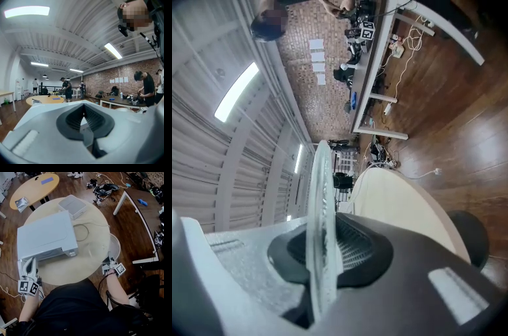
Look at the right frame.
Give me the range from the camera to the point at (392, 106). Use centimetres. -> 135.4
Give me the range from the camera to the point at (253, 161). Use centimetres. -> 189.6
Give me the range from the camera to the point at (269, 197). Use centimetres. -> 240.0
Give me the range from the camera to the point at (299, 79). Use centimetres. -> 181.2
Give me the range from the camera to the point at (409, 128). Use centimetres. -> 103.1
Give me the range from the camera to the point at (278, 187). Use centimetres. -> 256.9
